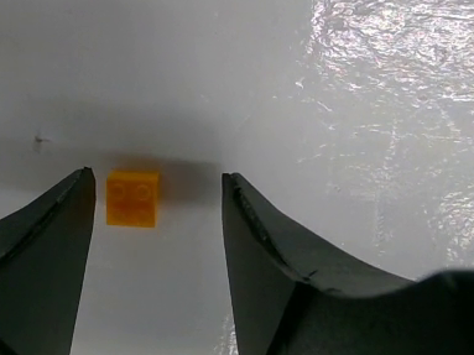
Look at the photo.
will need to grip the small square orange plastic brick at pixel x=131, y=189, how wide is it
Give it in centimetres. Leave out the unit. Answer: 1.6
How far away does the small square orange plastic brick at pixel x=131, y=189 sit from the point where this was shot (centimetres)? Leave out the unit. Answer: 15.1
